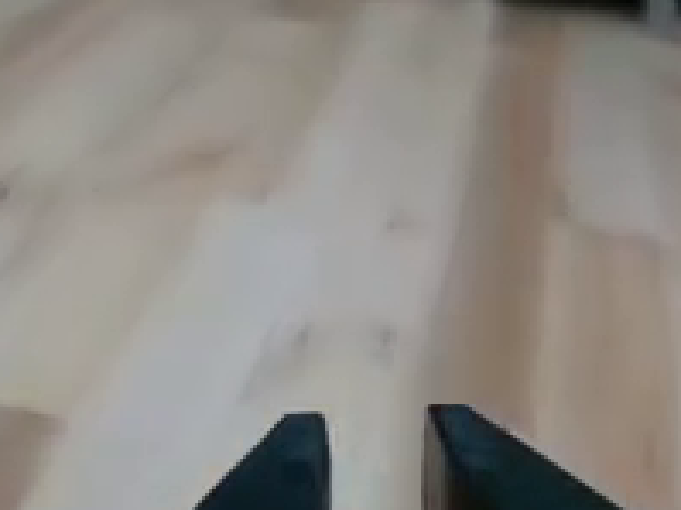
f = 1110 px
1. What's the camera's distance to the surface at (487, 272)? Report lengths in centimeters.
41.9 centimetres.
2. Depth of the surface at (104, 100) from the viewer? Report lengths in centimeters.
51.7 centimetres.
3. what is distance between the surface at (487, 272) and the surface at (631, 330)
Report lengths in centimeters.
5.6 centimetres.
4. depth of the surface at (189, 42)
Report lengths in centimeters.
58.8 centimetres.
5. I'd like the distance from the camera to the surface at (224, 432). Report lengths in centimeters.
32.4 centimetres.
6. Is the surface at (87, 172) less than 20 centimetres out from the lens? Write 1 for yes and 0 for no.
0
